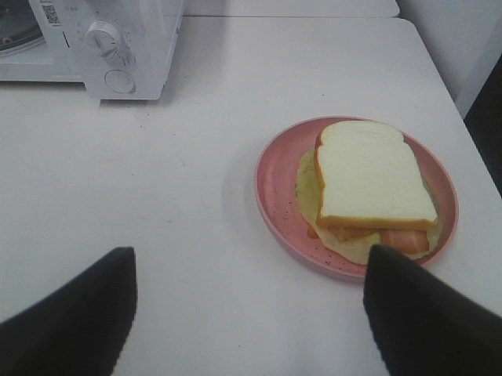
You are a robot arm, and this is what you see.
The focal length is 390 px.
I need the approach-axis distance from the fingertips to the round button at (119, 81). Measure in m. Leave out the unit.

0.407

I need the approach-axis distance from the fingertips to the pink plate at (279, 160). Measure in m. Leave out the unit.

0.328

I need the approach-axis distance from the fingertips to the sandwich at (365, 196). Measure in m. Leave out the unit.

0.239

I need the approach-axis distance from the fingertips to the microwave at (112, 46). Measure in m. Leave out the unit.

0.363

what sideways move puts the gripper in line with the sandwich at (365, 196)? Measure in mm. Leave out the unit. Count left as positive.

-114

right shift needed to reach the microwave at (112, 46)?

No.

